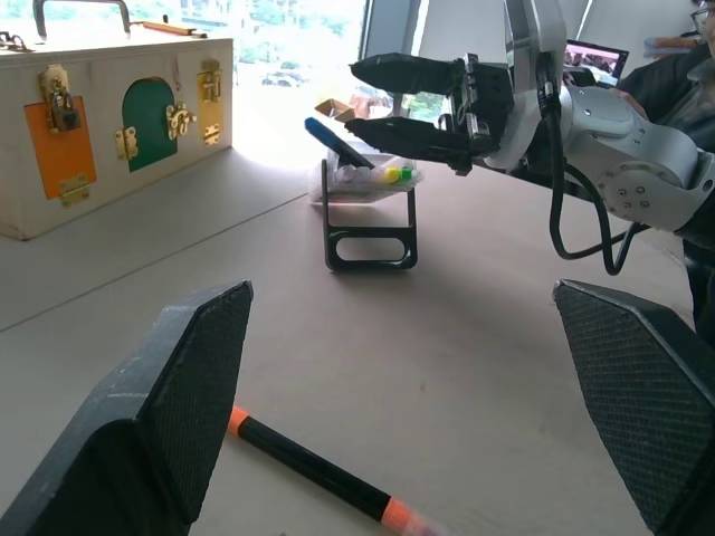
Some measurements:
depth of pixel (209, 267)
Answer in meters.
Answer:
approx. 0.318 m
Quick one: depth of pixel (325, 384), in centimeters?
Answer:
approx. 24.7 cm
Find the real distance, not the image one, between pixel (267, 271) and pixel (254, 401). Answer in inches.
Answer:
approx. 4.7 in
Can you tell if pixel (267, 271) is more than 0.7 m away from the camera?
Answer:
no
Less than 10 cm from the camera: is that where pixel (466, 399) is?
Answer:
no
